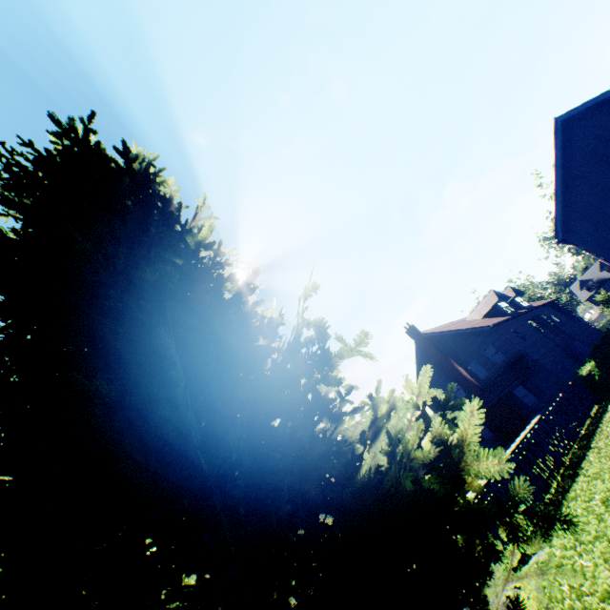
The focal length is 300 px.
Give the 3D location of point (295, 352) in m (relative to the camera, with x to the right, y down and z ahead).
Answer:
(-0.07, 0.34, 2.22)

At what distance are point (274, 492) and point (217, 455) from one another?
658mm

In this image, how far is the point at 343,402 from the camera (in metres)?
3.06

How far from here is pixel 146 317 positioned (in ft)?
9.70

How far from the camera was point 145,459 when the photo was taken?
183 cm

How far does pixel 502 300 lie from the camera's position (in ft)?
105

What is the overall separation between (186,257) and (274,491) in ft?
6.72

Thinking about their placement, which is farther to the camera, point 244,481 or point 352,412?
point 352,412

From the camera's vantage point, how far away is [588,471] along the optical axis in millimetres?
8547

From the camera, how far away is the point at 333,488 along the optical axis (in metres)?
2.94

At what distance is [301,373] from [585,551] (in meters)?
7.43

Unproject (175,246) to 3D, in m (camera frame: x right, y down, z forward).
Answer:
(-1.58, -0.72, 3.74)

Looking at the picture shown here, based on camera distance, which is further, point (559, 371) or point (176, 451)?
point (559, 371)

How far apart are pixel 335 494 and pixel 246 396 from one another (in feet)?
5.63

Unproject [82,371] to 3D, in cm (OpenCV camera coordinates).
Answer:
(-223, 66, 306)

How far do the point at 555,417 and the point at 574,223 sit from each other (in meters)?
12.1

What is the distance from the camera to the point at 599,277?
65.8 meters

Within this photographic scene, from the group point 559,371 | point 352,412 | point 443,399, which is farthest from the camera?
point 559,371

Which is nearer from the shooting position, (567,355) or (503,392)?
(503,392)

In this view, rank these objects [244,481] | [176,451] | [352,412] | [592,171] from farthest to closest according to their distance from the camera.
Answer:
1. [592,171]
2. [352,412]
3. [244,481]
4. [176,451]

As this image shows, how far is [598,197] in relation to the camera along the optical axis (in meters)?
17.0

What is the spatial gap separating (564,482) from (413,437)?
11.3 meters

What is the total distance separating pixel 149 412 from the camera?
172 cm
